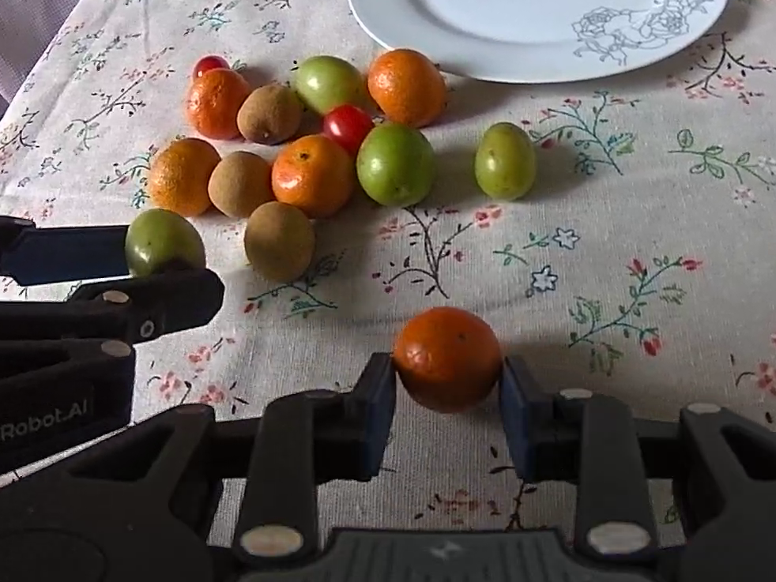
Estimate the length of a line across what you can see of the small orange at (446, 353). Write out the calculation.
Actual span ≈ 2.6 cm
Edge pixels: (424, 310), (473, 407)
Apparent span = sqrt((473 - 424)^2 + (407 - 310)^2) = 109 px
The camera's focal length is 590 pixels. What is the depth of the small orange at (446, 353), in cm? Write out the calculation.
Depth = focal length * actual span / apparent span = 590 * 2.6 / 109 = 14.1 cm
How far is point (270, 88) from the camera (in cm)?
24.5
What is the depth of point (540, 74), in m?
0.236
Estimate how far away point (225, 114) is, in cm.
24.9
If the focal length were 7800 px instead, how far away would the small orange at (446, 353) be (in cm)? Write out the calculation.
Depth = focal length * actual span / apparent span = 7800 * 2.6 / 109 = 186.1 cm
